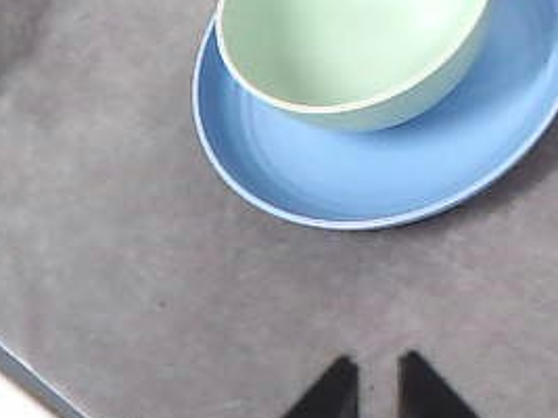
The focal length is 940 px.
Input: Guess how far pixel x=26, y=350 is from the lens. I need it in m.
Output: 0.485 metres.
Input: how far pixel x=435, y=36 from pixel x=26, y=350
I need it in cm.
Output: 25.4 centimetres.
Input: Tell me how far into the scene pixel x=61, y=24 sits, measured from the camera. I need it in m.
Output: 0.582 metres.
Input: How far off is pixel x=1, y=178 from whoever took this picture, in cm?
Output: 54.4 centimetres.
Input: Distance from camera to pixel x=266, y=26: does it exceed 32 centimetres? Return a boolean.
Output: True
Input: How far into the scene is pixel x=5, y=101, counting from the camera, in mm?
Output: 571 millimetres.
